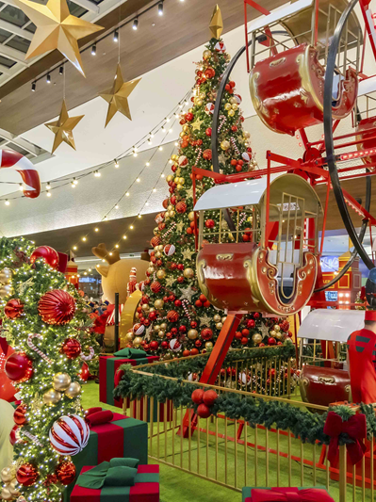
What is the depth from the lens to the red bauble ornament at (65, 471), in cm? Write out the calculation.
Opposite edges: (65, 460), (65, 485)
True size across the line of sight ≈ 16.5 cm
Size in the image = 485 - 460 = 25 px
Focal length ≈ 480 px
Distance from the camera = focal length × true size / size in the image = 480 × 16.5 / 25 = 316.8 cm
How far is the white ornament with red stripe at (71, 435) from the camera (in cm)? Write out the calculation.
Opposite edges: (69, 414), (69, 455)
True size across the line of sight ≈ 26.2 cm
Size in the image = 455 - 414 = 41 px
Distance from the camera = focal length × true size / size in the image = 480 × 26.2 / 41 = 306.7 cm
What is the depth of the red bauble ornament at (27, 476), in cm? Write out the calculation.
Opposite edges: (27, 462), (27, 486)
True size across the line of sight ≈ 15.2 cm
Size in the image = 486 - 462 = 24 px
Distance from the camera = focal length × true size / size in the image = 480 × 15.2 / 24 = 304.0 cm
